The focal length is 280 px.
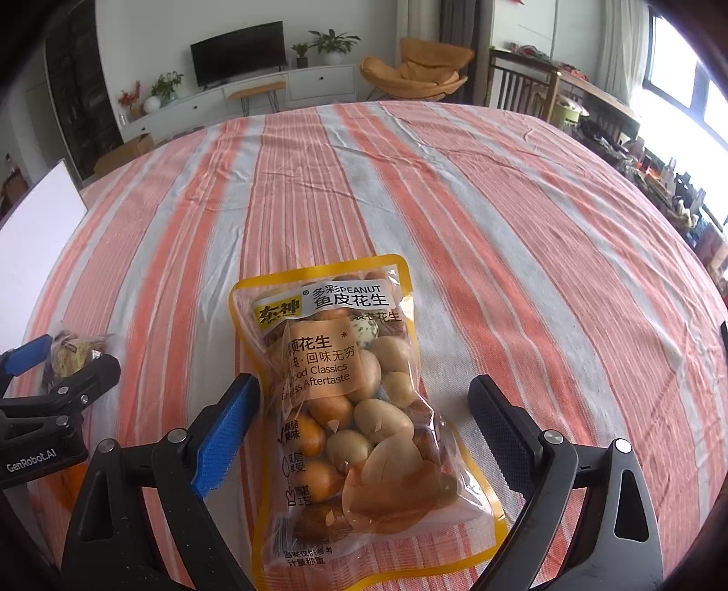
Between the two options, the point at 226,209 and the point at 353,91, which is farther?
the point at 353,91

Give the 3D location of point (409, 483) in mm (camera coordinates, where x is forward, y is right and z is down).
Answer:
(74, 15, 58)

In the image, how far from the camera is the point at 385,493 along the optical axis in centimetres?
7.4

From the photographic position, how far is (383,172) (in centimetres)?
22.9

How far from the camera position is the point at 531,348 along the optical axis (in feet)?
0.406

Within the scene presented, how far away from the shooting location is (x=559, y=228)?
18.7 centimetres

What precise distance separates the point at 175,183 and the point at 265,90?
7.523 feet

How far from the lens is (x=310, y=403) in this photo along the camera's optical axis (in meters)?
0.091

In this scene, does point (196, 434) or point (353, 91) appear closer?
point (196, 434)

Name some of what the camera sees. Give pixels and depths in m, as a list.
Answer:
- yellow-rimmed peanut bag [360,400]: 0.093 m

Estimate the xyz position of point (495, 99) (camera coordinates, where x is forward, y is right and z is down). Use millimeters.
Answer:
(1603, 1063, -1594)

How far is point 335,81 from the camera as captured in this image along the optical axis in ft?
6.421

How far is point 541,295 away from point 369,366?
118mm

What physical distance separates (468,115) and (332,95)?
2.336 meters

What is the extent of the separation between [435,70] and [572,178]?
6.300 feet

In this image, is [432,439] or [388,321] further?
[388,321]

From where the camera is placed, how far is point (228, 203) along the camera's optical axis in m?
0.210

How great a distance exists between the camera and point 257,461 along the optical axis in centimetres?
9.7
